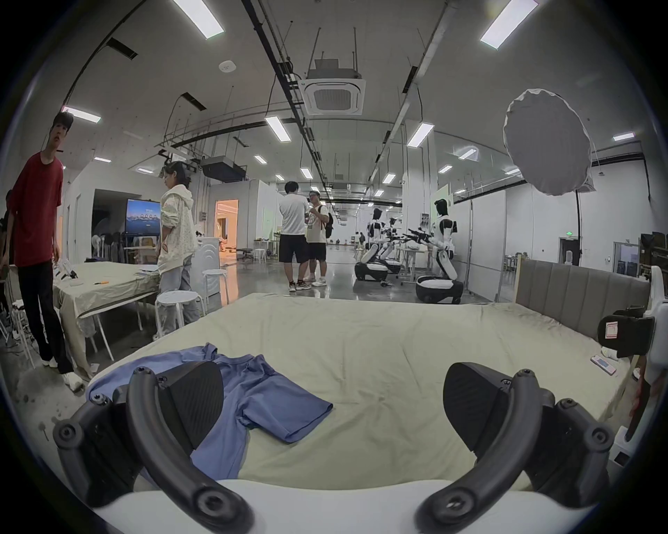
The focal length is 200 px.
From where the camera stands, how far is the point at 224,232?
741.0 cm

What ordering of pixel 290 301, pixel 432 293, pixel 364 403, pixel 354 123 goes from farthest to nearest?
pixel 354 123 > pixel 432 293 > pixel 290 301 > pixel 364 403

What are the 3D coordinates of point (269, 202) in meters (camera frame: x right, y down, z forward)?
(-2.730, -2.753, 7.748)

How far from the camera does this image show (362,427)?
307 mm

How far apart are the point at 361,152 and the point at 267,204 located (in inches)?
184.67

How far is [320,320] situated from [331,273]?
4.124 meters

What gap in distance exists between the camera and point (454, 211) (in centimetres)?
376.0

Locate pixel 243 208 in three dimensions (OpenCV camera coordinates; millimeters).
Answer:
(-3484, -2280, 6850)

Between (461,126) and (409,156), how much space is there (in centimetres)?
238.9

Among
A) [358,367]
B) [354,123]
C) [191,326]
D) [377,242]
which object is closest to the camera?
[358,367]

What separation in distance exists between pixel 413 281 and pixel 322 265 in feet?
6.960

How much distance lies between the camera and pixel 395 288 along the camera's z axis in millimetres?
3599

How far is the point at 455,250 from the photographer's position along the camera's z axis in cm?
371.5

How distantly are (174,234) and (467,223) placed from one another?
4.383 m

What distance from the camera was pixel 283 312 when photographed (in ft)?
3.136

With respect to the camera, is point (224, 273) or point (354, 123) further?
point (354, 123)

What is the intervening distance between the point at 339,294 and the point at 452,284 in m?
1.741

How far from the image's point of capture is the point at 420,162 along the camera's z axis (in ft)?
18.782

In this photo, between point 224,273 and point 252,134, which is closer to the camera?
point 224,273

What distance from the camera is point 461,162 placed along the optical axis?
688.5cm

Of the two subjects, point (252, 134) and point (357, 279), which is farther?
point (252, 134)

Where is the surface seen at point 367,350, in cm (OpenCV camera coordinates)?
(11.5, 28.2, 63.4)

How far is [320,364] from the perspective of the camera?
540 mm
